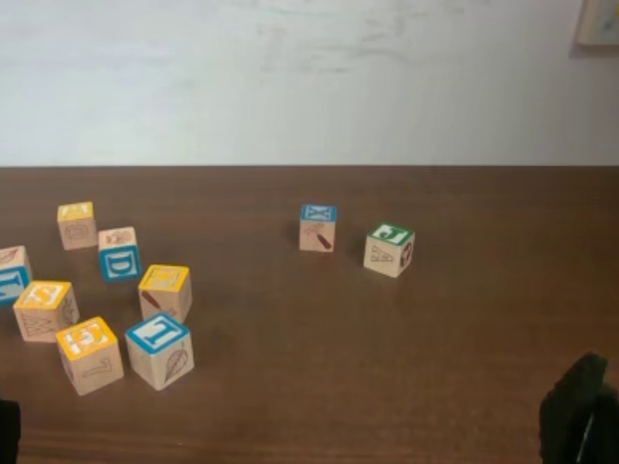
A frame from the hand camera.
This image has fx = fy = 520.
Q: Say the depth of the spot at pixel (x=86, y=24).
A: The distance from the camera to the spot at pixel (x=86, y=24) is 533 mm.
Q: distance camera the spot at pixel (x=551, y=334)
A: The camera sees the spot at pixel (x=551, y=334) at a depth of 387 mm.
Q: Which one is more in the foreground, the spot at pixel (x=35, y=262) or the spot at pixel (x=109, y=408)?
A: Between the spot at pixel (x=35, y=262) and the spot at pixel (x=109, y=408), the one that comes first in depth is the spot at pixel (x=109, y=408).
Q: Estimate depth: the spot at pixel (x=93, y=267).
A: The picture puts the spot at pixel (x=93, y=267) at a depth of 431 mm.
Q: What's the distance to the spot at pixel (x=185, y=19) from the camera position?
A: The estimated depth of the spot at pixel (x=185, y=19) from the camera is 540 mm.
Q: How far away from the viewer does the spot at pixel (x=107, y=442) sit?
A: The distance between the lens and the spot at pixel (x=107, y=442) is 283 mm.
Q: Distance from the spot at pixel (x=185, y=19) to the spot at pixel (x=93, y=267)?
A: Going straight from the spot at pixel (x=93, y=267) to the spot at pixel (x=185, y=19) covers 286 mm.
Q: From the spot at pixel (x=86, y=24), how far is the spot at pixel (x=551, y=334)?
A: In the real scene, the spot at pixel (x=86, y=24) and the spot at pixel (x=551, y=334) are separated by 528 mm, point to point.
